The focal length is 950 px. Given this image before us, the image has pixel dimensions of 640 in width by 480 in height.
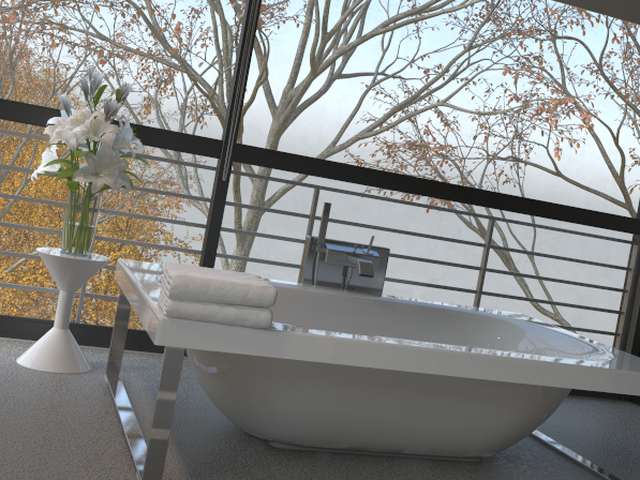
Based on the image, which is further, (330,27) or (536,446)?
(330,27)

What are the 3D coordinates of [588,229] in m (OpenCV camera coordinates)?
(2.10, -0.08, 7.31)

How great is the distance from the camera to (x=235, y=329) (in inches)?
113

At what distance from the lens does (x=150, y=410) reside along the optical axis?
3693mm

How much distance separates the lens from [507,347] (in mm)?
4215

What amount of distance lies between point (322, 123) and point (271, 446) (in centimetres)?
341

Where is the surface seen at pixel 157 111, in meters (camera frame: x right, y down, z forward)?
(-3.45, -2.73, 20.45)

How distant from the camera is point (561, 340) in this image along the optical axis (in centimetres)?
402

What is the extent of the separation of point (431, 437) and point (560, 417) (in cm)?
157

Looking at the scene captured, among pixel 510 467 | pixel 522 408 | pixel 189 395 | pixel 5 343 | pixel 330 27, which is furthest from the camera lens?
pixel 330 27

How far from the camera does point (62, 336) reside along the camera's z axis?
4.13 metres

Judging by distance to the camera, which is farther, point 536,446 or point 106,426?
point 536,446

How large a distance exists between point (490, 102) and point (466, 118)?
231mm

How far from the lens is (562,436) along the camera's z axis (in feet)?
14.4

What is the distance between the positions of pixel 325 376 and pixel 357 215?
334cm

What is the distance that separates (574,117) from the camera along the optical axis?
7268mm

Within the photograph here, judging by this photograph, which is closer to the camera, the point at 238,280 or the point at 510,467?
the point at 238,280

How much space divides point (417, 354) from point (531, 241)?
14.0ft

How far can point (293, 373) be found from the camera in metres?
3.20

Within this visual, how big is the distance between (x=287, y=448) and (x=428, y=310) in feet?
3.71

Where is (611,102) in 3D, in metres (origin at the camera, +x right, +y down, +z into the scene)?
(2.32, -1.10, 7.39)

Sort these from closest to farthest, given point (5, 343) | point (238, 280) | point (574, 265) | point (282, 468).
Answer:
point (238, 280), point (282, 468), point (5, 343), point (574, 265)

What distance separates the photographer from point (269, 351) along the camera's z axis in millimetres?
2907
